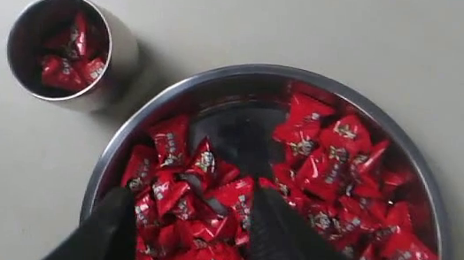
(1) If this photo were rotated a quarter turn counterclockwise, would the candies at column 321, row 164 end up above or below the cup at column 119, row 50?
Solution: Above
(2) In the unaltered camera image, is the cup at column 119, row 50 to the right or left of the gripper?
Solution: Left
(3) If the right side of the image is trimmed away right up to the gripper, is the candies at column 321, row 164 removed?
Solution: Yes
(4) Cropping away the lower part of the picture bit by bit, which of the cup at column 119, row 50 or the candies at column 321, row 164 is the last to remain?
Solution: The cup
